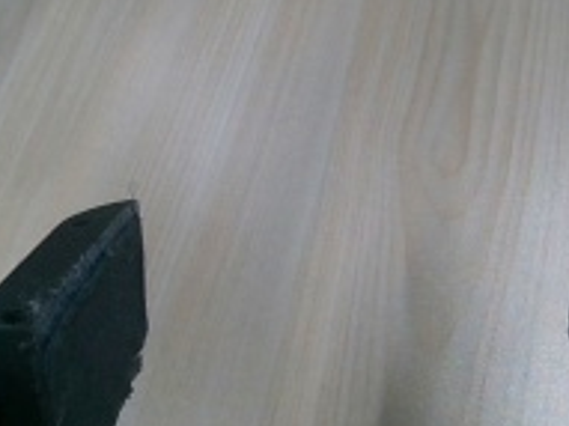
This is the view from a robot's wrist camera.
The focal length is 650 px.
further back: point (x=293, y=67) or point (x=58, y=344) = point (x=293, y=67)
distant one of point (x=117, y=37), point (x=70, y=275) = point (x=117, y=37)
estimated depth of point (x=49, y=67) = 8.5 inches
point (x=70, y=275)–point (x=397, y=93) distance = 5.5 inches
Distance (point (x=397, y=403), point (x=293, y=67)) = 4.3 inches
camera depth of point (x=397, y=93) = 7.8 inches
